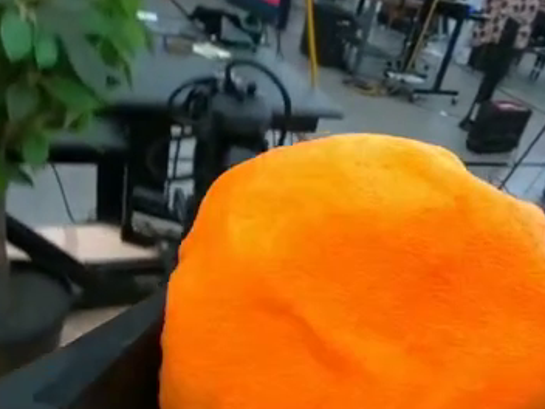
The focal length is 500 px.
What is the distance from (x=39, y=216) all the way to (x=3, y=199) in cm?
36.4

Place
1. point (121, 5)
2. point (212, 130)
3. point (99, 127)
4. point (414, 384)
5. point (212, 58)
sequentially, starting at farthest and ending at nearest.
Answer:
point (212, 58)
point (99, 127)
point (212, 130)
point (121, 5)
point (414, 384)

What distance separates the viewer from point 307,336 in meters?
0.07

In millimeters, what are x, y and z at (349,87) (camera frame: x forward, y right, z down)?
(4524, 699, -1053)

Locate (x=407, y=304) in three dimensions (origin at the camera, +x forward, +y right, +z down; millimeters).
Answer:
(71, 20, 14)

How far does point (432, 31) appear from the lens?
4542 mm

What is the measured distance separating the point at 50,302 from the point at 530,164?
3775mm

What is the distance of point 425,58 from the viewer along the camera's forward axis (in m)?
4.67

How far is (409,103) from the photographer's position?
4.48 m

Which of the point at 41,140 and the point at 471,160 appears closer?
the point at 41,140

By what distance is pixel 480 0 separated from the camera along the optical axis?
13.878 feet

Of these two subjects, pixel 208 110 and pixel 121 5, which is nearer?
pixel 121 5

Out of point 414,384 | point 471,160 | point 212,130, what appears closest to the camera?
point 414,384

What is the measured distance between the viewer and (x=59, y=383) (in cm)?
6.4

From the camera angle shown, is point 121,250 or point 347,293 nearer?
point 347,293

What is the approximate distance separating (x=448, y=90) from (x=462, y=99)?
0.16 metres

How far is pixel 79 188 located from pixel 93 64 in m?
0.55

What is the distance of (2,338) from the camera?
457 mm

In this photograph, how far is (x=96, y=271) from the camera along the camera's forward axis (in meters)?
0.62

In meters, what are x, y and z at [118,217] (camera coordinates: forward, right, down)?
(0.805, -0.240, 0.021)

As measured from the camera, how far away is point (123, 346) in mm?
76

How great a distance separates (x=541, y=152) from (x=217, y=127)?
3.94m

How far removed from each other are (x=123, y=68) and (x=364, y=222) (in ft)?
1.12
